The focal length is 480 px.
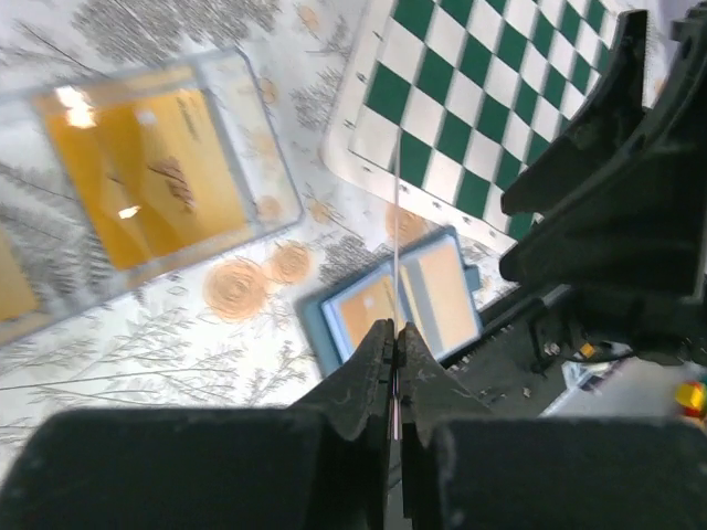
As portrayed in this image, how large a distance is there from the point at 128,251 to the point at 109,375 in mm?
72

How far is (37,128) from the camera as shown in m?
0.257

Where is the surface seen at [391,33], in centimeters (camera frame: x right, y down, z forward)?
(3.0, -17.8, 36.5)

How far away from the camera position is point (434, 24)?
0.385m

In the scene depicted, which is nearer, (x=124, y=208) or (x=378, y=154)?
(x=124, y=208)

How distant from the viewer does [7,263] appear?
25.5 cm

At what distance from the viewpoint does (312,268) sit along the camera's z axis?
1.129ft

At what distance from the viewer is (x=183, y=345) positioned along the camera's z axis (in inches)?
11.89

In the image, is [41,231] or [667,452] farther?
[41,231]

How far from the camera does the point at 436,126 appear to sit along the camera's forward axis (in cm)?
39.4

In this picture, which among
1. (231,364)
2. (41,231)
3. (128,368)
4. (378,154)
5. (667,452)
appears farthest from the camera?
(378,154)

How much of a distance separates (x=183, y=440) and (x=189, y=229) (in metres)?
0.281

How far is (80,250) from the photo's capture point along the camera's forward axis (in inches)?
10.63

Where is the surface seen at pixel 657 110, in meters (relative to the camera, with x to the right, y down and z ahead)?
(0.105, -0.054, 0.154)

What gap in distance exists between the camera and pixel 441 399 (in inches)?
3.27

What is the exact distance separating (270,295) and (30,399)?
0.139 metres

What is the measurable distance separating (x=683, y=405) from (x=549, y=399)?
355mm
